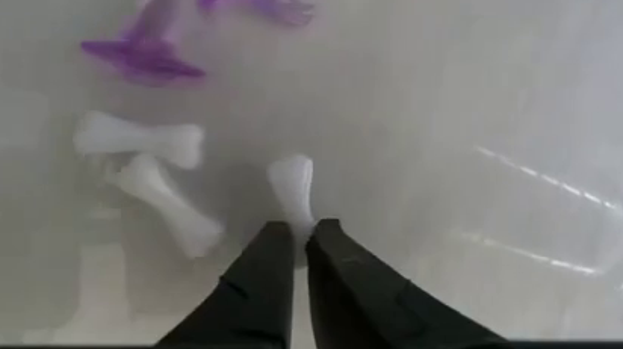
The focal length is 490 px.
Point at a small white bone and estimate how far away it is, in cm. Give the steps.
Pixel: (106, 135)
Edges: (76, 131), (201, 148)
Apparent size = sqrt((201 - 76)^2 + (148 - 131)^2) = 126 px
Physical size: about 2.5 cm
Depth = focal length * physical size / apparent size = 490 * 2.5 / 126 = 9.7 cm
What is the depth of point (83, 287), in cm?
10.2
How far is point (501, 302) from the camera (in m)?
0.118
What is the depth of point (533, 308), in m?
0.119
